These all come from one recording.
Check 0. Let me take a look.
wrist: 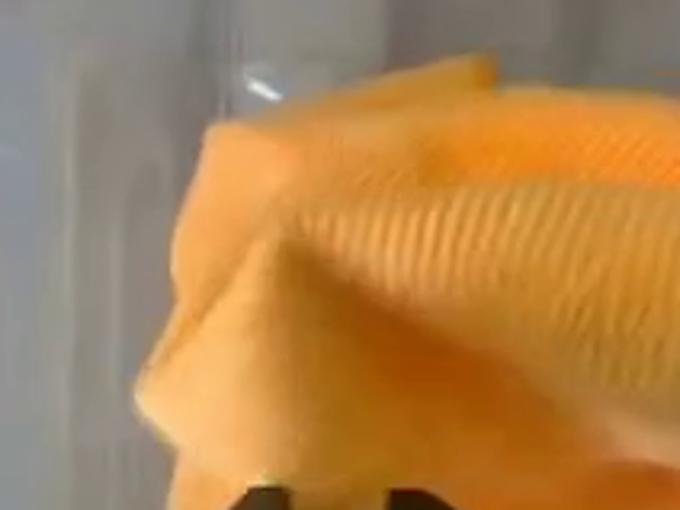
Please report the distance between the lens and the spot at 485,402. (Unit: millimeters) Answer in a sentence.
It's 111 mm away.

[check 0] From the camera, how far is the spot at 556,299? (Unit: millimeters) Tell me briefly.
About 103 mm from the camera.

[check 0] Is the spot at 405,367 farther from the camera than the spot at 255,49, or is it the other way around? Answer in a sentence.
The spot at 255,49 is the more distant one.

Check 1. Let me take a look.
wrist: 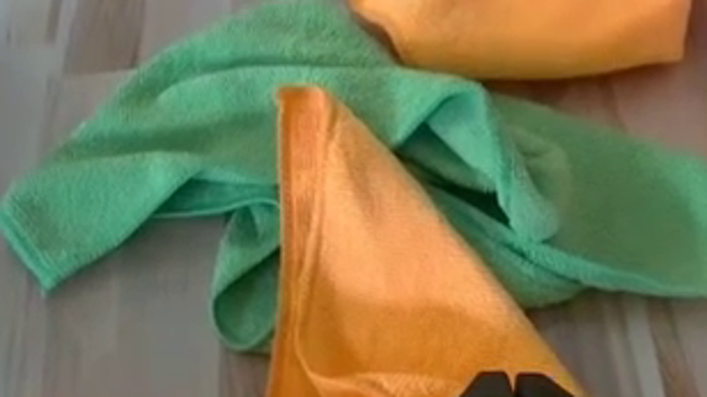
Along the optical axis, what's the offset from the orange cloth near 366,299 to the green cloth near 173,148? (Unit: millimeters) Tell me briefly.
About 45 mm further away.

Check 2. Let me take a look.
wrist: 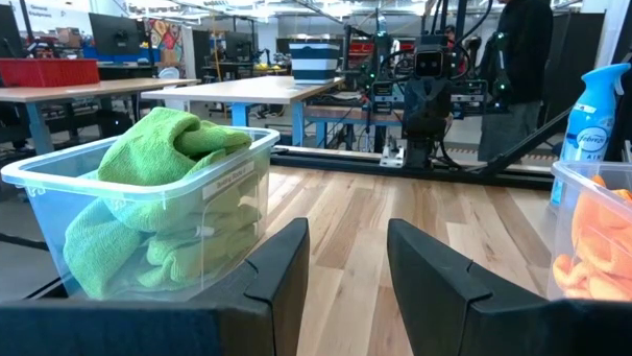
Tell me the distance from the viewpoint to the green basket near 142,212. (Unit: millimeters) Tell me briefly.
Depth: 277 mm.

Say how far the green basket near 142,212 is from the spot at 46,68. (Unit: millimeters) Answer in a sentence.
My estimate is 3230 mm.

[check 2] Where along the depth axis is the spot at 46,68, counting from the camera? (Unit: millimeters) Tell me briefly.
Estimated at 2667 mm.

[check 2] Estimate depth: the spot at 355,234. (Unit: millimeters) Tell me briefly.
Depth: 502 mm.

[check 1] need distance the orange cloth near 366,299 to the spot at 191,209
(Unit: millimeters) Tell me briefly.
Just about 89 mm.

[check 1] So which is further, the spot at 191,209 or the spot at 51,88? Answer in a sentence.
It's the spot at 51,88.

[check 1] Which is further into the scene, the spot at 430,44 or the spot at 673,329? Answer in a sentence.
The spot at 430,44 is further.

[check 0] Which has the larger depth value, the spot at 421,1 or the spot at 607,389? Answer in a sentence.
My answer is the spot at 421,1.

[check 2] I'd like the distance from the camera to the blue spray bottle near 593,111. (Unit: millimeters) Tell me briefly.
525 mm, roughly.

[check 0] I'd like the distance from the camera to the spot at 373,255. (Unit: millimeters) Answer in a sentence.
The spot at 373,255 sits about 106 mm away.

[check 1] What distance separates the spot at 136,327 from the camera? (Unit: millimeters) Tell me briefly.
Approximately 317 mm.

